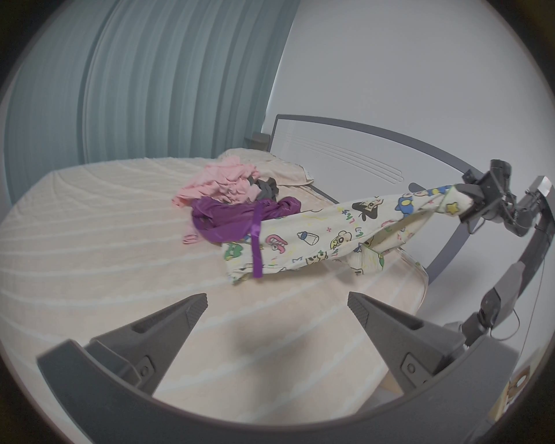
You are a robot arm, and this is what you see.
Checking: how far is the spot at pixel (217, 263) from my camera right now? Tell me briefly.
I'd say 12.2 inches.
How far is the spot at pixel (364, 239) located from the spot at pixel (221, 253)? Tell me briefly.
Approximately 11.8 inches.
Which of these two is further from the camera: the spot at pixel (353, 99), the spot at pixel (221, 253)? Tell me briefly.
It's the spot at pixel (353, 99).
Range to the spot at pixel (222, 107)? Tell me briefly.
Estimated at 45.1 inches.
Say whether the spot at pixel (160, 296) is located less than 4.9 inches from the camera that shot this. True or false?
False.
